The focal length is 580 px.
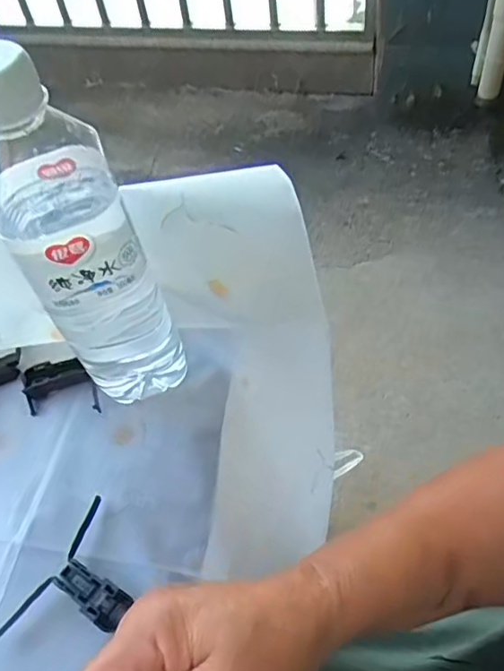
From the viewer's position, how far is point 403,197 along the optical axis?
1335mm

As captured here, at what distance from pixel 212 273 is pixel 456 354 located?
30.29 inches

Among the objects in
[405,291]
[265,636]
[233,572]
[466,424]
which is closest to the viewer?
[265,636]

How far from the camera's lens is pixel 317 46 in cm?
153.0

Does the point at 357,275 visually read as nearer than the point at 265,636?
No

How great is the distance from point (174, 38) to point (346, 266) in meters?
0.89

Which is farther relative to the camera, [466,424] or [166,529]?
[466,424]

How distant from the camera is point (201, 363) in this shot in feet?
1.30

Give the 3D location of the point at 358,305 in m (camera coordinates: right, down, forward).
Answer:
(0.207, -0.058, 1.130)

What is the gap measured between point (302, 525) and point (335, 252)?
0.96m

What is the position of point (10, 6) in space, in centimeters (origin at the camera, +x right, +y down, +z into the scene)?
(-66.3, -90.2, 171.9)

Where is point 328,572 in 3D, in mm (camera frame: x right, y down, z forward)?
(34, 106, 252)

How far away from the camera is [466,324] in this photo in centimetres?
104.8

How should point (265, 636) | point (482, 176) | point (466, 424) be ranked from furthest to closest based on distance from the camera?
point (482, 176), point (466, 424), point (265, 636)

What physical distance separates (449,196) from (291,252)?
108.7 centimetres

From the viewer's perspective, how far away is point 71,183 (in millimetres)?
322

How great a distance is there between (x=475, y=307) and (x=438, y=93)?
702 millimetres

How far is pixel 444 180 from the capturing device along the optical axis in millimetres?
1330

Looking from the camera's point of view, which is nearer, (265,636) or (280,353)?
(265,636)

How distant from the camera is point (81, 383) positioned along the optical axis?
15.36 inches

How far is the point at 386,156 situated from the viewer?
1.44 metres

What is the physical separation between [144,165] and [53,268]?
52.10 inches

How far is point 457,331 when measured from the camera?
1045 millimetres
